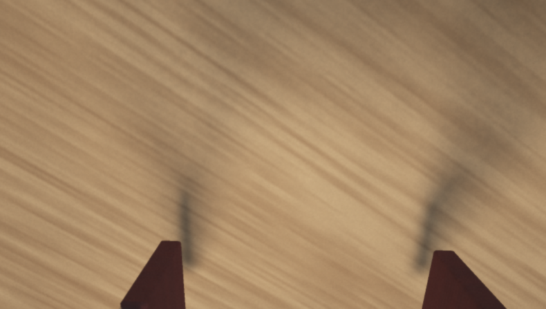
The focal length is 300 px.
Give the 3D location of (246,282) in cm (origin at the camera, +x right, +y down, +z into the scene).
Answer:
(-1.0, 4.6, 10.9)

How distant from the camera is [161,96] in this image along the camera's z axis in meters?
0.091

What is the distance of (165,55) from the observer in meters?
0.088

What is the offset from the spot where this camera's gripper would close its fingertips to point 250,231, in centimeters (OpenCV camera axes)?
(-1.7, -1.3, 0.9)

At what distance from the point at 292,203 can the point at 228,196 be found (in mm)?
21

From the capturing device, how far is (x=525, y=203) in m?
0.101

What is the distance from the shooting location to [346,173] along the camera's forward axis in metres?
0.098

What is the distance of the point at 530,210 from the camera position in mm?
101

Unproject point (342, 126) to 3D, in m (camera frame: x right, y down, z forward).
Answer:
(0.022, -0.009, 0.094)

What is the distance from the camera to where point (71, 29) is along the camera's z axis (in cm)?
8.6

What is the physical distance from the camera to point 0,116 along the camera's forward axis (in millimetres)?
93

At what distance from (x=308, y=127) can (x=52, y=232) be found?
0.305 ft

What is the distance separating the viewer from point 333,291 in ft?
0.360

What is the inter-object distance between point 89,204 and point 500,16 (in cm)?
13.7

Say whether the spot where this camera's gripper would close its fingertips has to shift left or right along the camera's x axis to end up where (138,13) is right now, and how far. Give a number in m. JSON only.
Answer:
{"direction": "left", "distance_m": 0.047}

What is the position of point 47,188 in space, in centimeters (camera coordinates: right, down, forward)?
(-7.3, 1.1, 9.9)

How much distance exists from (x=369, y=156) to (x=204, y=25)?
0.207 feet

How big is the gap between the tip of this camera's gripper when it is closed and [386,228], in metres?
0.033

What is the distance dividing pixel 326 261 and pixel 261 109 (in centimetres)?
5.7

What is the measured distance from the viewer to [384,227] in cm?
10.3

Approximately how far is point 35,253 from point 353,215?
110mm
